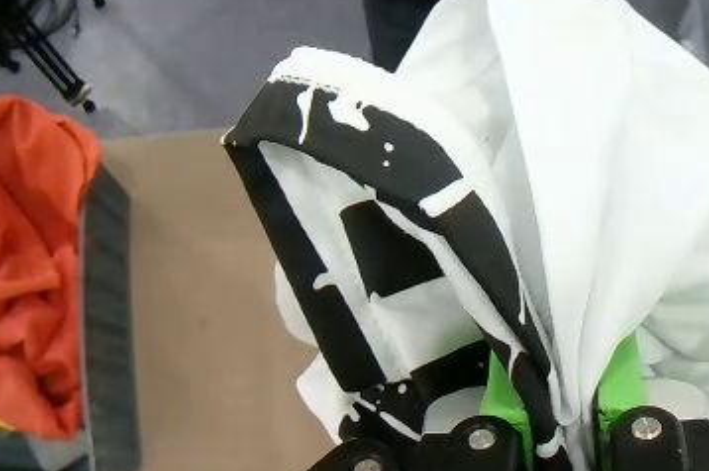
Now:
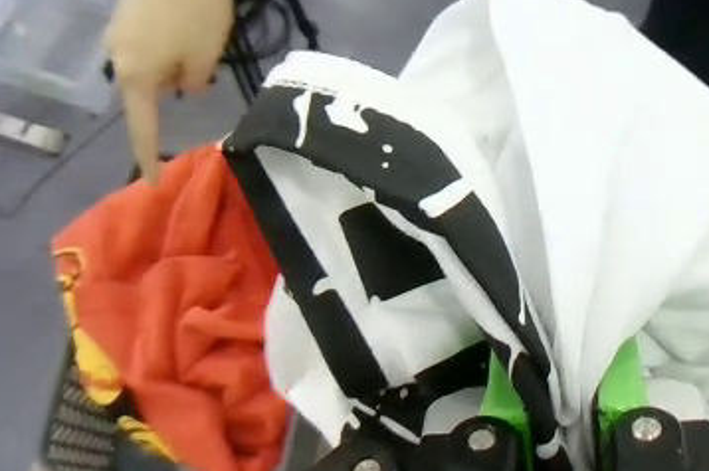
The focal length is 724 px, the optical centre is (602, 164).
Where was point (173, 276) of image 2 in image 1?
out of view
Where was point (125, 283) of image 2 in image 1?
out of view
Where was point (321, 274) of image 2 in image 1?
moved
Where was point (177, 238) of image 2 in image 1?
out of view
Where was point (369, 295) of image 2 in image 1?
moved
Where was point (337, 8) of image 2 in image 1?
out of view
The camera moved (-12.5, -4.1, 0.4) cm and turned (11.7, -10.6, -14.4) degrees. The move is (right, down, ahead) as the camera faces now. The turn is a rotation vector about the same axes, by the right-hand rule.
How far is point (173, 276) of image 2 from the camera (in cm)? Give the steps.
Same point in image 1: out of view, so can't triangulate
Estimated depth ≈ 46.8 cm
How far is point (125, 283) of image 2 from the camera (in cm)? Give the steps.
Same point in image 1: out of view, so can't triangulate
Estimated depth ≈ 47.1 cm
